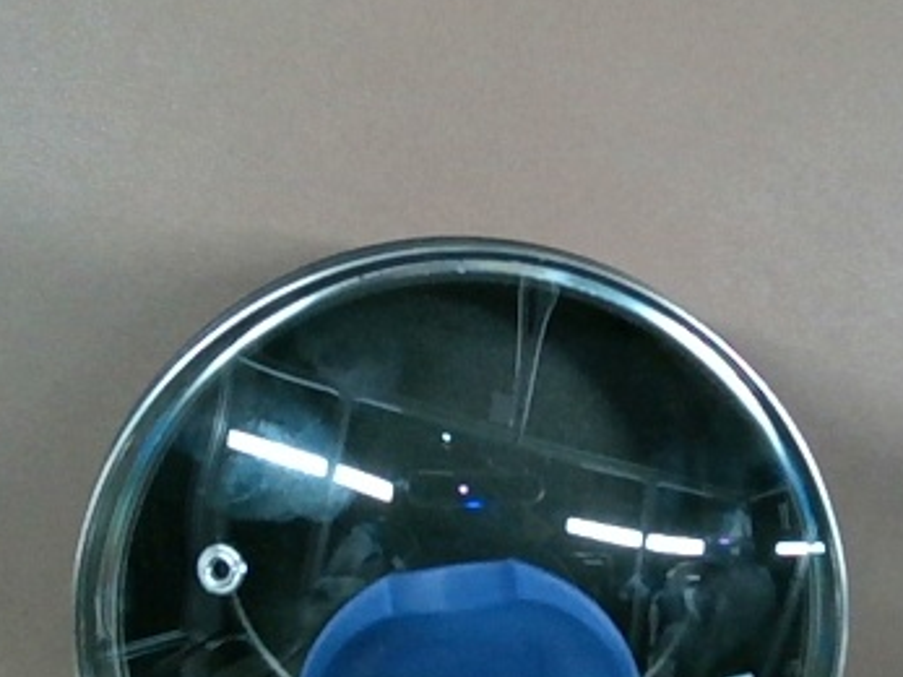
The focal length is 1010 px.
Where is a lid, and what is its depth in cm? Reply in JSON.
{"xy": [456, 529], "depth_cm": 25.2}
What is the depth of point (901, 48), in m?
0.299
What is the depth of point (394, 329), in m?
0.235
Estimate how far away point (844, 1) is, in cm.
29.6
